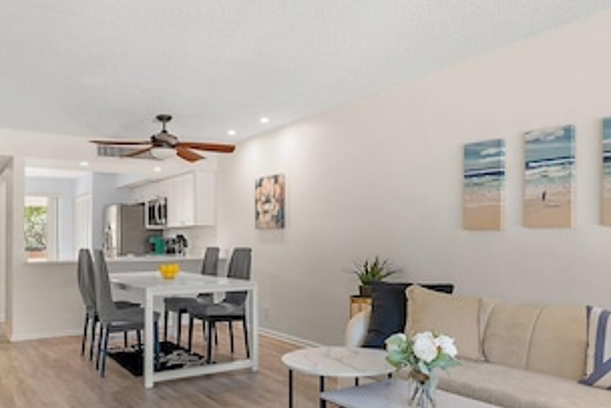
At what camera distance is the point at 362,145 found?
5127 millimetres

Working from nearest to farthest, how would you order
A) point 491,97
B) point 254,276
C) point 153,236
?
point 491,97 → point 254,276 → point 153,236

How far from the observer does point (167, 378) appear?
4155 mm

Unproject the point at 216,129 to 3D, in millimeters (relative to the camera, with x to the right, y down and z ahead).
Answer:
(-1067, -840, 6377)

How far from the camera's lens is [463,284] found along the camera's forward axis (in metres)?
4.04

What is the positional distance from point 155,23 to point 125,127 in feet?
9.99

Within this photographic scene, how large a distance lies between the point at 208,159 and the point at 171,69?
10.5 feet

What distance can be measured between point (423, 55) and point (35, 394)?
384cm

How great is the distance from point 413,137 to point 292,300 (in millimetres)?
2339

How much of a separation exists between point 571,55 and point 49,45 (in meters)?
3.42

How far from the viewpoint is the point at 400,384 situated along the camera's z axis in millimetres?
2621

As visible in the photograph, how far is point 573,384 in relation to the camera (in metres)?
2.77

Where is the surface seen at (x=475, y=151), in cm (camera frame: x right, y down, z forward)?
(123, -36, 401)

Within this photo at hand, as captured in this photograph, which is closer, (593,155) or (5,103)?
(593,155)

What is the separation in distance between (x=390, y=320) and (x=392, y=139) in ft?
5.91

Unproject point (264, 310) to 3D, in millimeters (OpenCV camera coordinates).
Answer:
(-518, 1336, 6426)

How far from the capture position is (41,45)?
371cm

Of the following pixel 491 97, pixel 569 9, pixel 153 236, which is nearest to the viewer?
pixel 569 9

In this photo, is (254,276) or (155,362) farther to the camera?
(254,276)

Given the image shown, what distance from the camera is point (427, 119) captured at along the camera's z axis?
4483 mm

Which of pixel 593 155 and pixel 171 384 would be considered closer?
pixel 593 155

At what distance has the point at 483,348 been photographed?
335 cm

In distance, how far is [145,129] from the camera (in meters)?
6.30
